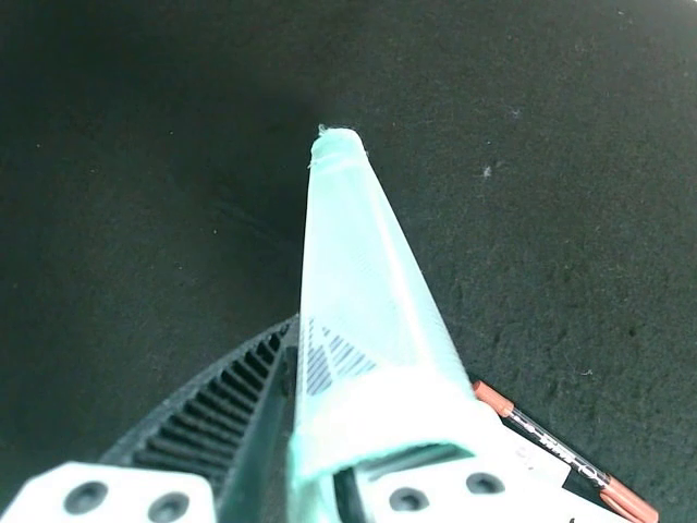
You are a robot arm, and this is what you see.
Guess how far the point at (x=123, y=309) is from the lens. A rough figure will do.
10 inches
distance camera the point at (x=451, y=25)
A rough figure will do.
12 inches
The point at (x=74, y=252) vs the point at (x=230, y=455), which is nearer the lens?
The point at (x=230, y=455)
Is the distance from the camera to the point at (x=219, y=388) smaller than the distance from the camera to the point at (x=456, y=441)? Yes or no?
No
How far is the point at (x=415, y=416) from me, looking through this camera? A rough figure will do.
3 inches
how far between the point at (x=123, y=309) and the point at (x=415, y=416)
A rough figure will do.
9 inches
